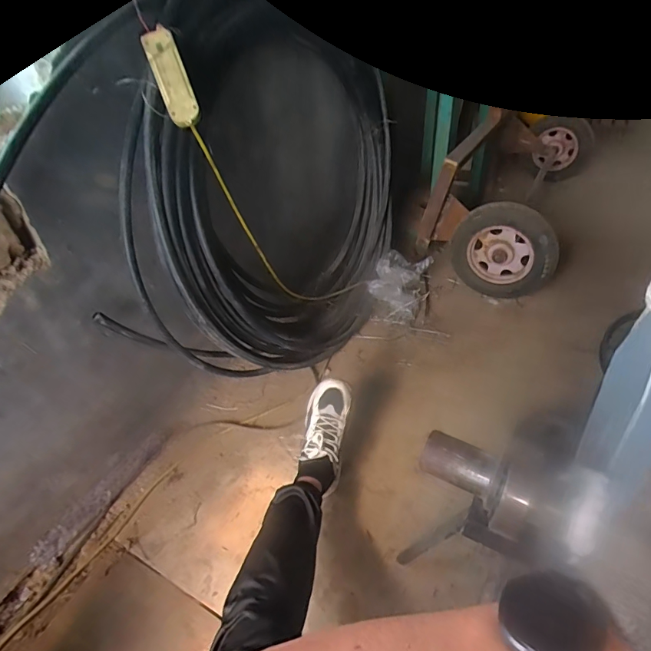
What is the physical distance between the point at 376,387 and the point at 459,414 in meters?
0.229

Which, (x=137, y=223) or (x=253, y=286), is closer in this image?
(x=137, y=223)

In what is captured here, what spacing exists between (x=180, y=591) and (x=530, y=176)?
2.150m

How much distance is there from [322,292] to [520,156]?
132.4cm

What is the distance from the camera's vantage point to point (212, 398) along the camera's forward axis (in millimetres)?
1184

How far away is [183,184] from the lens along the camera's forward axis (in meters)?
0.847

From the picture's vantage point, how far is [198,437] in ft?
3.556

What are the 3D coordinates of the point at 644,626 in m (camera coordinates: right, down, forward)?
(0.144, 0.136, 0.194)

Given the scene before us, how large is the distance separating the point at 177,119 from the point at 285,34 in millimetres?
583

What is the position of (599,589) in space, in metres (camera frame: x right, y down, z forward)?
(0.138, 0.133, 0.216)

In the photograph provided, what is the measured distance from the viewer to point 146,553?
34.51 inches

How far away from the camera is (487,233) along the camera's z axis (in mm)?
1371

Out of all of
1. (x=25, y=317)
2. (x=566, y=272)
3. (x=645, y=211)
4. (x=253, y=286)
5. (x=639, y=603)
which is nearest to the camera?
(x=639, y=603)

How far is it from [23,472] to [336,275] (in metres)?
0.981

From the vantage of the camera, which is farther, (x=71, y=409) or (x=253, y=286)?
(x=253, y=286)

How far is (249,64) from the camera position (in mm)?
1058

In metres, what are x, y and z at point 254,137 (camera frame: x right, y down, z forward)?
(-0.190, -0.503, 1.143)

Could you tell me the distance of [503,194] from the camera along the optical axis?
211.8cm

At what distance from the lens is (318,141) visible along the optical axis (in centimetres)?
143.2

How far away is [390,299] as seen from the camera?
1414 mm

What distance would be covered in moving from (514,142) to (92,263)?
1.926 metres

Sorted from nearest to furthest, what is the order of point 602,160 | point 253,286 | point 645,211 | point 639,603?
point 639,603 < point 253,286 < point 645,211 < point 602,160

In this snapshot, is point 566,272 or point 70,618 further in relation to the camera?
point 566,272
